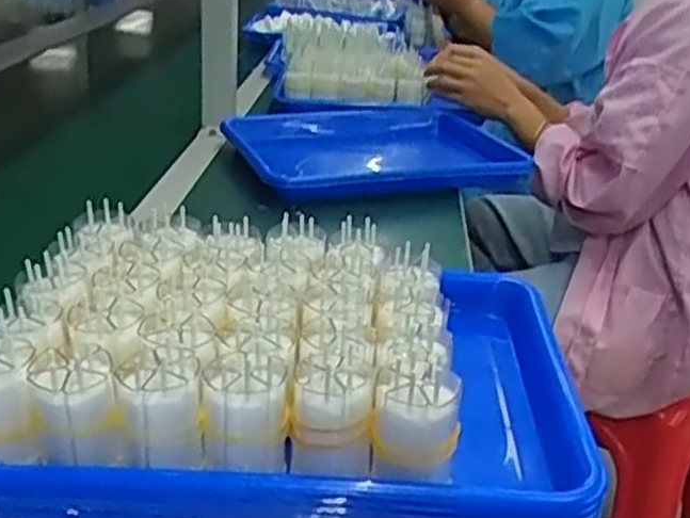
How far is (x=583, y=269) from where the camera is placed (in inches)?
41.48

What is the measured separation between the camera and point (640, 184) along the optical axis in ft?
3.287

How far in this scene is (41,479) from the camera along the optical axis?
38.0 centimetres

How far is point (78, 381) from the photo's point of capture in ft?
1.267

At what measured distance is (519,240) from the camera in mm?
1409

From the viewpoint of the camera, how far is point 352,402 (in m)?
0.386

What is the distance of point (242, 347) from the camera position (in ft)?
1.376

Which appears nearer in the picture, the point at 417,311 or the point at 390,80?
the point at 417,311

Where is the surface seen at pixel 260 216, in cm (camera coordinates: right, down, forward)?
(-8.8, -4.4, 86.6)

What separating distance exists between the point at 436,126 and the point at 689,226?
35.6 centimetres

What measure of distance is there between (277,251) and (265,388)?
0.148 meters

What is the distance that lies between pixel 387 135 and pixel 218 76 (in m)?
0.231

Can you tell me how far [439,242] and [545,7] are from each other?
0.836 metres

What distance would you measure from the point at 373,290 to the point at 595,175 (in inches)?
25.42

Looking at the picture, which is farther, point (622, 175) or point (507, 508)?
point (622, 175)

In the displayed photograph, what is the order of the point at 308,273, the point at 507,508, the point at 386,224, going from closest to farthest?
the point at 507,508, the point at 308,273, the point at 386,224

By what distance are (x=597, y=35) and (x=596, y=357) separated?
2.405 feet

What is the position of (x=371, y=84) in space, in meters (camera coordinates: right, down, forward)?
(0.038, -0.246, 1.172)

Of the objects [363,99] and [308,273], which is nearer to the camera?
[308,273]

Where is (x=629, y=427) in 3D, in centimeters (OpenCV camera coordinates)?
(39.9, 23.7, 114.9)

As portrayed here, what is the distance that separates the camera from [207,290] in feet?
1.553

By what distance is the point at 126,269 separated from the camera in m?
0.487

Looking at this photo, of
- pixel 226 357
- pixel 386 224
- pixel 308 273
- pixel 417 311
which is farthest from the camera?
pixel 386 224
